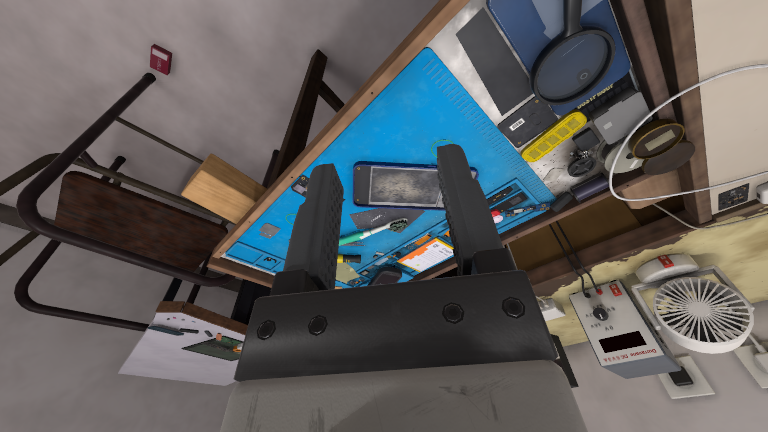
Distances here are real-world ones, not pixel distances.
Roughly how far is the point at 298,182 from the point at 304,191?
0.02m

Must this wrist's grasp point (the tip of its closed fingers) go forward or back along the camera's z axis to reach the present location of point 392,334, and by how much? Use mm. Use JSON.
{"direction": "back", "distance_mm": 65}

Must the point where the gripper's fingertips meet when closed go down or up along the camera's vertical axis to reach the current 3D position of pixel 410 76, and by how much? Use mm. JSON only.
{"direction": "up", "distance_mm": 112}

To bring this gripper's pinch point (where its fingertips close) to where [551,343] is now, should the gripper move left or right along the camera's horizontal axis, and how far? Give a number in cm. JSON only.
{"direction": "right", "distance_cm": 3.2}

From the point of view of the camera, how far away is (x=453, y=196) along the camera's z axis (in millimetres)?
100

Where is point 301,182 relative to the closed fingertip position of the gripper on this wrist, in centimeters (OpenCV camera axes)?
(-10.8, -2.2, 24.3)

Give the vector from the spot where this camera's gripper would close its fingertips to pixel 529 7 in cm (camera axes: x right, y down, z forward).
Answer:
(11.4, -14.5, 10.0)

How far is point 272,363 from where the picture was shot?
0.06 metres

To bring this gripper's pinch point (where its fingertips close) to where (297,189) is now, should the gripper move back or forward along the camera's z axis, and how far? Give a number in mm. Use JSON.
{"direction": "forward", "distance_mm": 251}

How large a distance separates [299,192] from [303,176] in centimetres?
3.0

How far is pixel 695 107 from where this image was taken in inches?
11.30

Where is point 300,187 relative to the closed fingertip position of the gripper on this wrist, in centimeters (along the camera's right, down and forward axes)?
(-11.1, -1.6, 24.8)

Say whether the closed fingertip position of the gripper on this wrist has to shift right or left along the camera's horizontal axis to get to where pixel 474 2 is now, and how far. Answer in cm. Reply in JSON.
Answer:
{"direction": "right", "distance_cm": 7.2}

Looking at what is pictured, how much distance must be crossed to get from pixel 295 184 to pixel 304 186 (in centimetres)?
1.2

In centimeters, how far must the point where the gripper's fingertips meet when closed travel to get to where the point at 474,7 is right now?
19.8

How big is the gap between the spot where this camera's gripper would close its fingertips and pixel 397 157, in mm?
224

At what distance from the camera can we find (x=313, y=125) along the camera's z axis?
1142 millimetres

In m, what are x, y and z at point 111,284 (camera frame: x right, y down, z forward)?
(-1.492, 0.375, 1.577)

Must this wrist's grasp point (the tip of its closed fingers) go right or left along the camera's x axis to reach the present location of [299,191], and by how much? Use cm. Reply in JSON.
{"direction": "left", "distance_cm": 11.3}

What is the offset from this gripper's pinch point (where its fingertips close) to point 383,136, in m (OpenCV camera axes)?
(-0.002, -0.068, 0.195)
